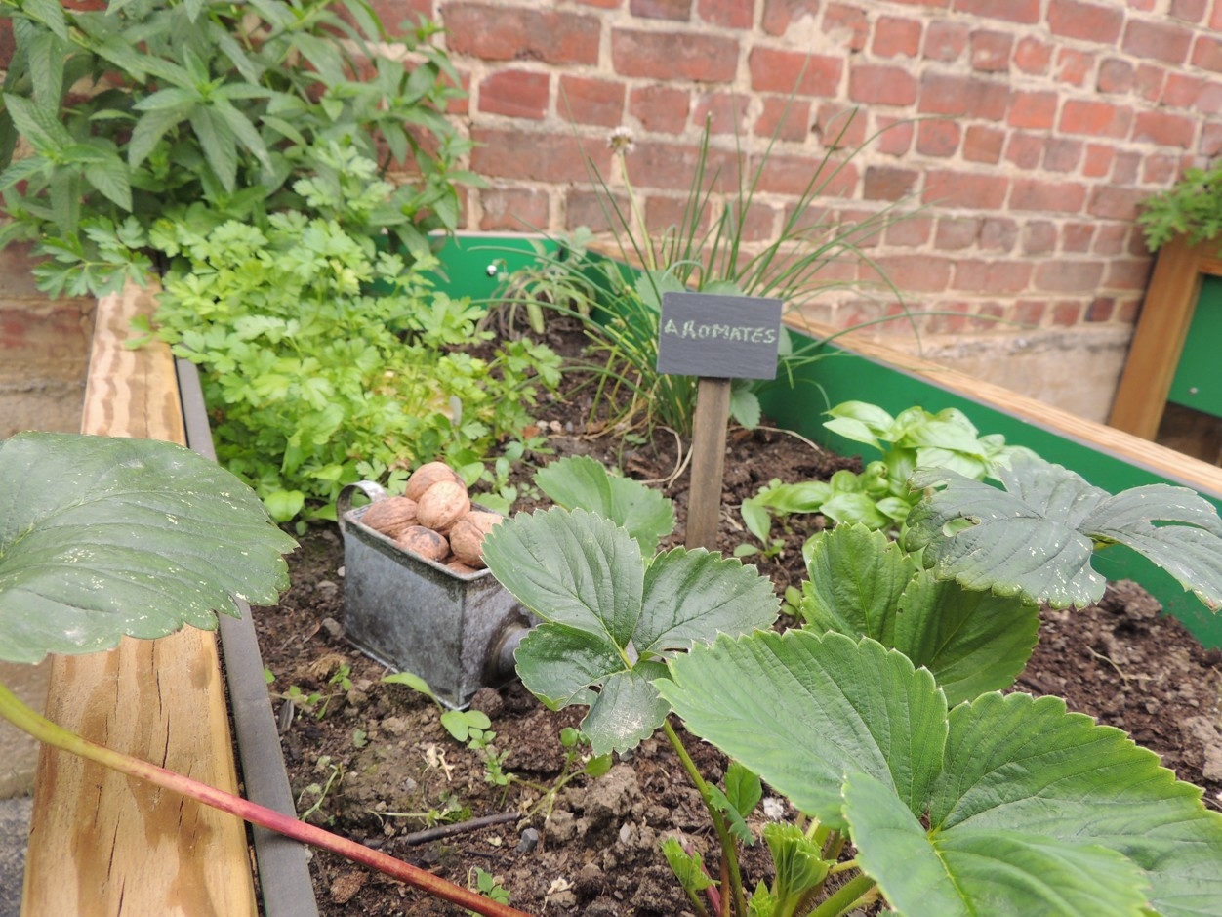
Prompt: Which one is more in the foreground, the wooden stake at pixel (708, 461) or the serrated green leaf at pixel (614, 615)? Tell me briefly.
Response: The serrated green leaf, it seems.

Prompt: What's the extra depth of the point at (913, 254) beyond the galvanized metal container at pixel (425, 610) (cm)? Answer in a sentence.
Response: The point at (913, 254) is farther by 104.2 centimeters.

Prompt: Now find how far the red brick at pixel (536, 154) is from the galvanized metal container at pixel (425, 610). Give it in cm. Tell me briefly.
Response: About 87.6 centimeters apart.

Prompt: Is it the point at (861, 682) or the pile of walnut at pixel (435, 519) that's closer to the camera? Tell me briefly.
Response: Closer: the point at (861, 682)

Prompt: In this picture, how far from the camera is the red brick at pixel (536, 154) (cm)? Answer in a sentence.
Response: That's 148.1 centimeters.

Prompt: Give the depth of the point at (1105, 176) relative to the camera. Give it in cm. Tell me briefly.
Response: 193.3 centimeters from the camera.

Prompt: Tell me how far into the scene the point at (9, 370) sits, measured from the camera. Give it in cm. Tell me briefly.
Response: Estimated at 129.9 centimeters.

